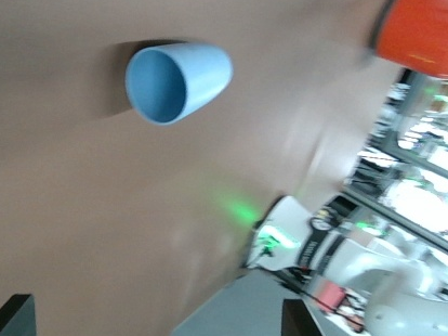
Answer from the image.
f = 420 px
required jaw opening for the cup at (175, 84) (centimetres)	7
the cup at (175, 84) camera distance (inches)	18
